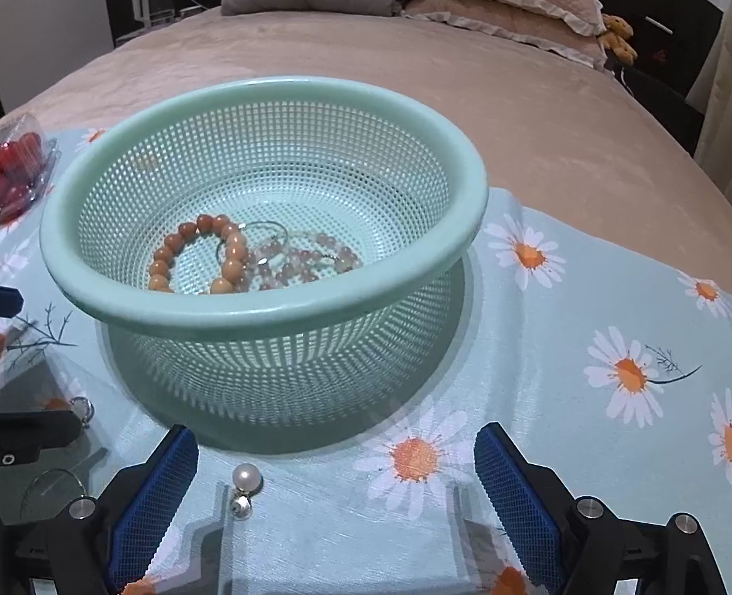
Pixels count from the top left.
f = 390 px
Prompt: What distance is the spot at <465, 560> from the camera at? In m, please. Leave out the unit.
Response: 0.124

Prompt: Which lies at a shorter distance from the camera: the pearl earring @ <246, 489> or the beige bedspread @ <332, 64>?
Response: pearl earring

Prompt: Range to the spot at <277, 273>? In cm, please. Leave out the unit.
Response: 20.6

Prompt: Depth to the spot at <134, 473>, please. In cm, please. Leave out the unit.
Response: 7.7

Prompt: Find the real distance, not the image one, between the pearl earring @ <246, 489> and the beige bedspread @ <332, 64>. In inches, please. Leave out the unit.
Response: 21.6

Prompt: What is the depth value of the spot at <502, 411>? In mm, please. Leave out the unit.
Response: 168

